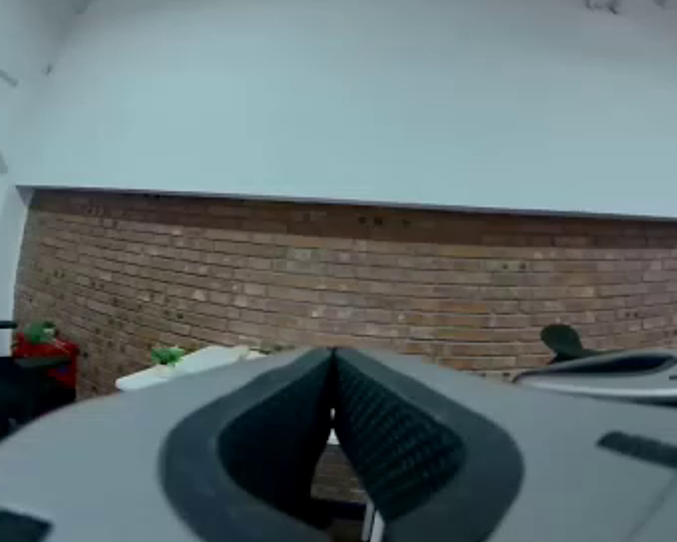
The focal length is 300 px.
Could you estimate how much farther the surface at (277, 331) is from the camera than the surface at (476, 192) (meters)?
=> 0.190 m.
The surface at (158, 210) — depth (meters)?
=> 1.372 m.
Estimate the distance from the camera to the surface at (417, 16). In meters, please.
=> 1.133 m.
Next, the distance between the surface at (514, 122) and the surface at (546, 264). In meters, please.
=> 0.636 m.
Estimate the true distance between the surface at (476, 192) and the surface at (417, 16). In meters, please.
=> 0.958 m.
